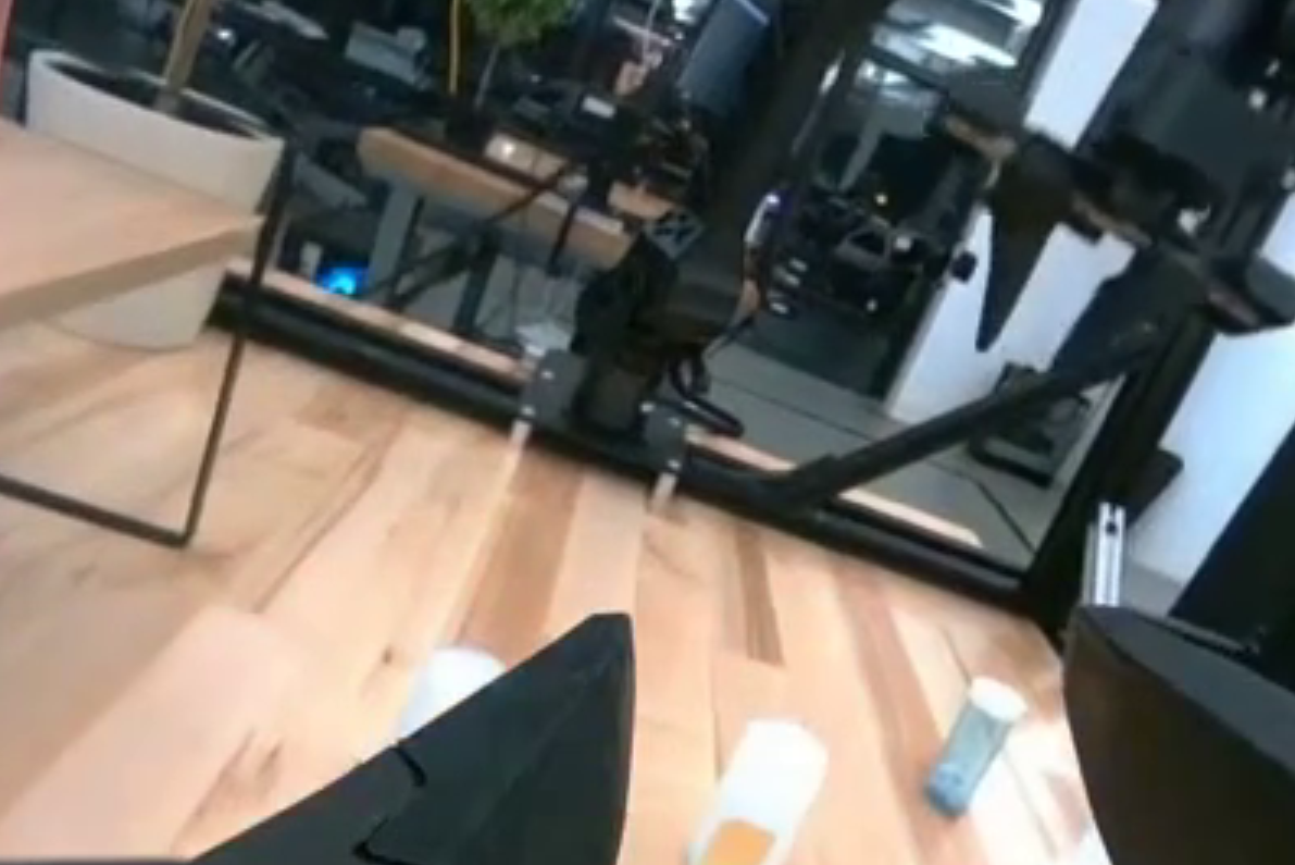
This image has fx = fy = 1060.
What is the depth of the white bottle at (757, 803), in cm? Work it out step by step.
Physical span ≈ 3.2 cm
Opposite edges: (719, 785), (801, 824)
Apparent span = √((801 − 719)² + (824 − 785)²) = 91 px
Depth = focal length × physical span ÷ apparent span = 1060 × 3.2 ÷ 91 = 37.3 cm
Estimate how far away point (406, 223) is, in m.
2.013
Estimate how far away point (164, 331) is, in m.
0.619
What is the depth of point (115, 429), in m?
0.517
